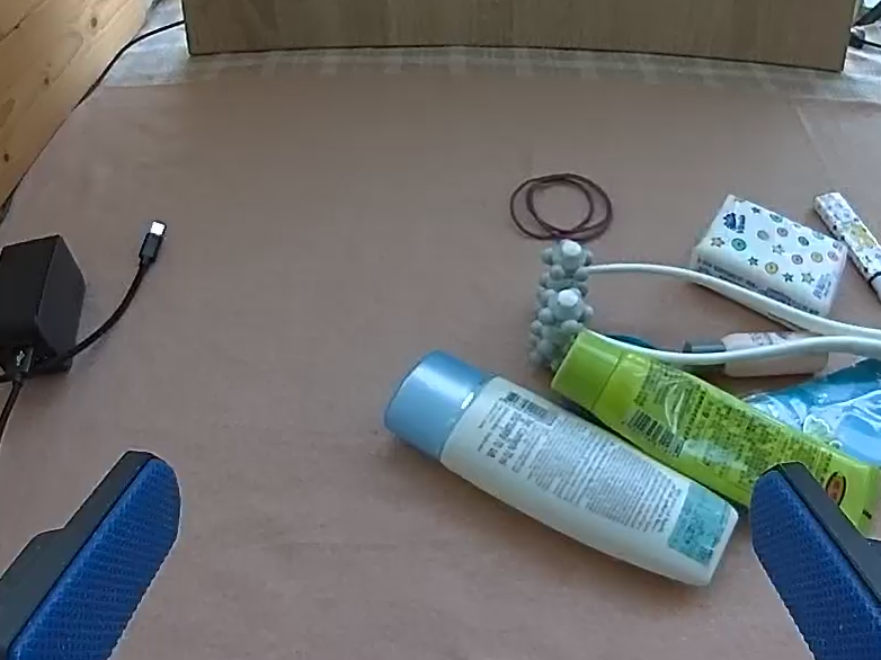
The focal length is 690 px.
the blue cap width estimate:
2.7 cm
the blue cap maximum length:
3.9 cm
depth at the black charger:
28.7 cm
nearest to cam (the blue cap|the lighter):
the blue cap
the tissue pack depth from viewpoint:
32.8 cm
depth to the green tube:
26.6 cm
